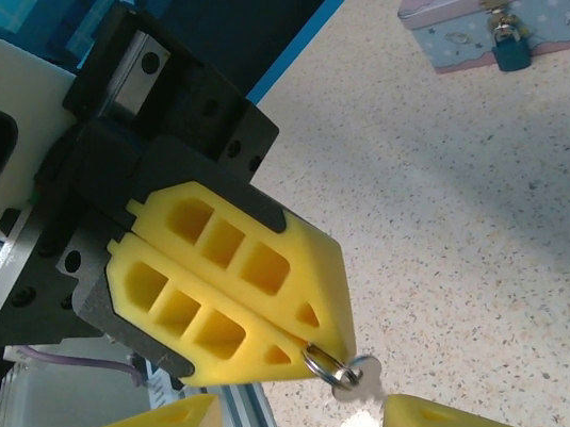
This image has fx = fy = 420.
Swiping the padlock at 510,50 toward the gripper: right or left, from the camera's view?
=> left
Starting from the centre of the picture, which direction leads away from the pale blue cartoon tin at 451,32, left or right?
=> left
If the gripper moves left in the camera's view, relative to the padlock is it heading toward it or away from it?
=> away from it
